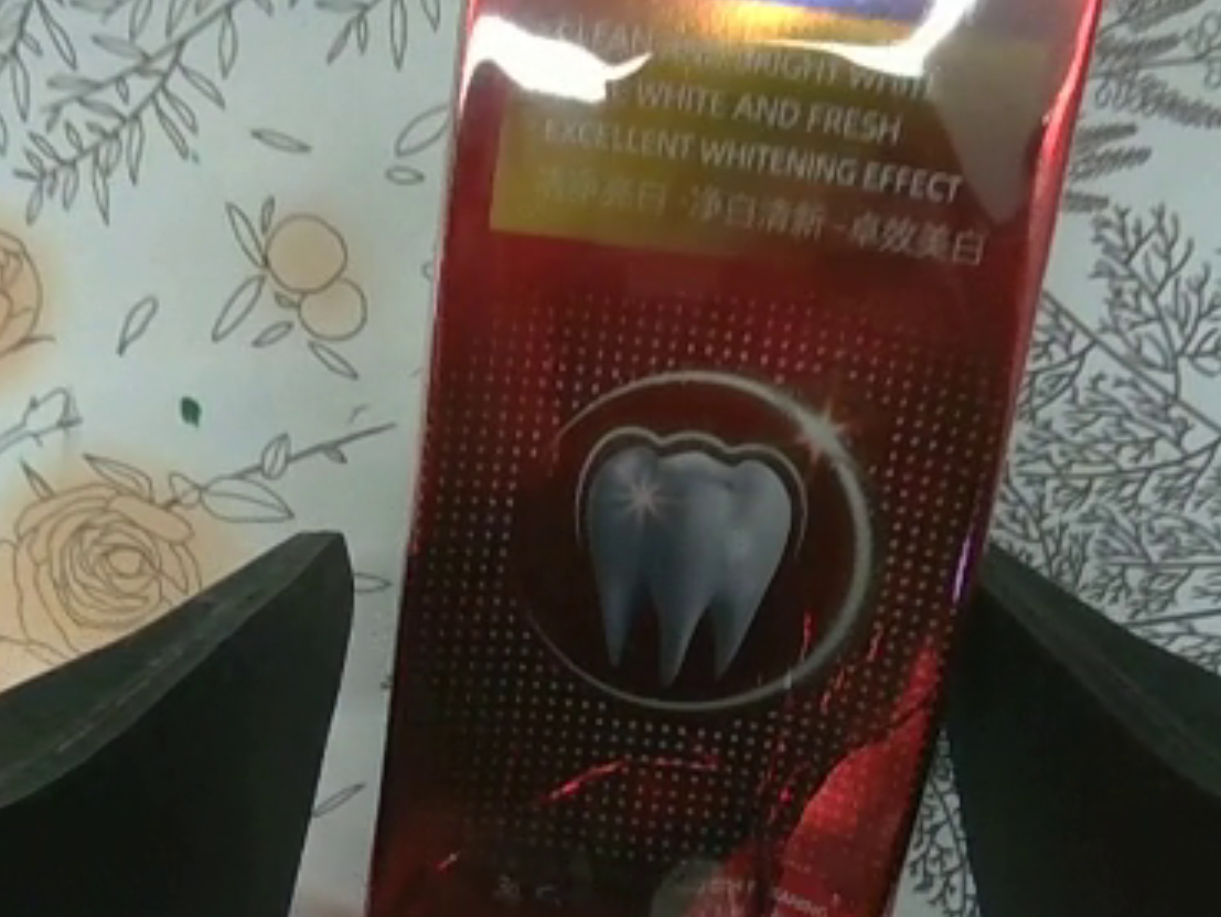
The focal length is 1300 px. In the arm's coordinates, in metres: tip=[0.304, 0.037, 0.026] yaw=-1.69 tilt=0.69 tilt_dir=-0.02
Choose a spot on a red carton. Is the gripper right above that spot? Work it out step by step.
Red carton: pixel (746, 187)
Where the gripper would land: (634, 565)
Offset right in the image ≈ 0.012 m
Offset up in the image ≈ 0.043 m
Image right, in the arm's axes = (cos(yaw), sin(yaw)) = (cos(-1.69), sin(-1.69)) = (-0.119, -0.993)
Image up, in the arm's axes = (-sin(yaw), cos(yaw)) = (0.993, -0.119)
Move = offset right × image right + offset up × image up = 0.012 × (-0.119, -0.993) + 0.043 × (0.993, -0.119) = (0.041, -0.017) m
Goal = tip + move = (0.304, 0.037) + (0.041, -0.017) = (0.345, 0.020) m
Length of the move = √(0.041² + (-0.017)²) = 0.044 m
Lined up (within 0.02 m)? 0.044 ≥ 0.02, so no
